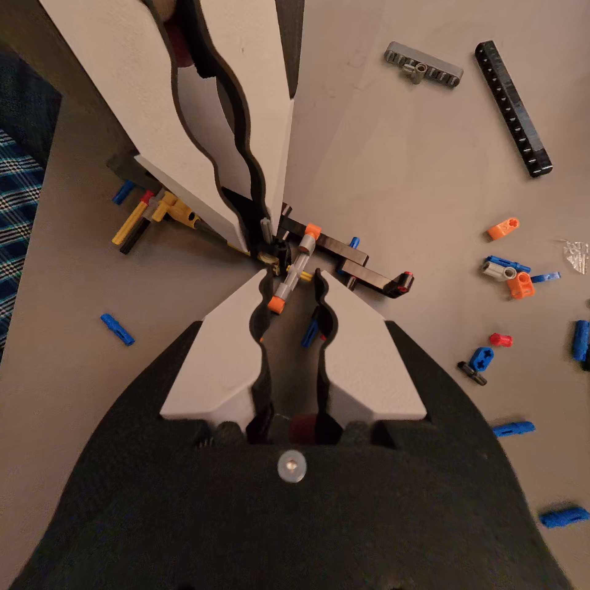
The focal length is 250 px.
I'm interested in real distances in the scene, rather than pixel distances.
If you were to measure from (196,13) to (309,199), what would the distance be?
10.0 cm

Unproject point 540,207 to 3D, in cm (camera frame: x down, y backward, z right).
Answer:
(-5.7, -16.2, 16.1)

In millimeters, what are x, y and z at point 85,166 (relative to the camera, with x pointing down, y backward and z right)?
(-86, -167, -141)

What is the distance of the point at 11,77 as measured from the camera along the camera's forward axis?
0.613 ft

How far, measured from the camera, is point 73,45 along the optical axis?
0.07m

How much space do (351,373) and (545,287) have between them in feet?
0.54

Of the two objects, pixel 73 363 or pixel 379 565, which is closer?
pixel 379 565

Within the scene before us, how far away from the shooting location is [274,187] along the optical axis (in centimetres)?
11.6

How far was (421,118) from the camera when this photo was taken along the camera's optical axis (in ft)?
0.56

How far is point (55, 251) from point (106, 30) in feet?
0.47

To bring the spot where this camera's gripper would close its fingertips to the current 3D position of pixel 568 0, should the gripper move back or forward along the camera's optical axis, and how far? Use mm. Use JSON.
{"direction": "forward", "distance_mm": 31}

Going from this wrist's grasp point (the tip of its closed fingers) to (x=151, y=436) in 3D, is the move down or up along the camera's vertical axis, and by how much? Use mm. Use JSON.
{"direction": "down", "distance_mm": 48}

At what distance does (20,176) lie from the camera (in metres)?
0.18

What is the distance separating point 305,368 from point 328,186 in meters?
0.12

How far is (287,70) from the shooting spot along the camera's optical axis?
0.306ft

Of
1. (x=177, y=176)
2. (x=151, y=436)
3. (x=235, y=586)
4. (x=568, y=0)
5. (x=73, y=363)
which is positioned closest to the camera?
(x=235, y=586)

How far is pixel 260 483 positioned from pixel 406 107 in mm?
225

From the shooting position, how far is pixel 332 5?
184mm

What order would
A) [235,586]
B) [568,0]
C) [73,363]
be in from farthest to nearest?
[568,0] → [73,363] → [235,586]

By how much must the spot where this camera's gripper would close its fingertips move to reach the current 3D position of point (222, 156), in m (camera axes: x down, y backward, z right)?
(-0.079, -0.015, -0.049)

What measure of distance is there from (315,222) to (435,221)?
0.257 feet

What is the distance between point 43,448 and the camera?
14.1 centimetres

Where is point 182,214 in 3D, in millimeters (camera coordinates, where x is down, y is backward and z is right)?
(-49, -150, -68)

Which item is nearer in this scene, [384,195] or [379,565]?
[379,565]

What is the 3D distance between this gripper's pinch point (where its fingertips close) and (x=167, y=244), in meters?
0.09

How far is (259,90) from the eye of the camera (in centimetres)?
9.3

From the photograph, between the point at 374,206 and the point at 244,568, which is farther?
the point at 374,206
